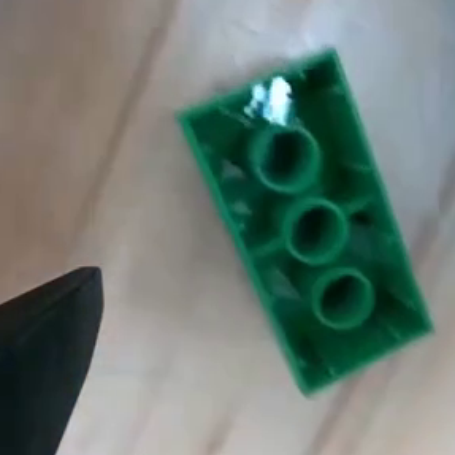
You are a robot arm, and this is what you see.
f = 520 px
Side to side, the width of the green brick is about three centimetres.
From the lens, the green brick is about eleven centimetres away.
The estimated length of the green brick is six centimetres.
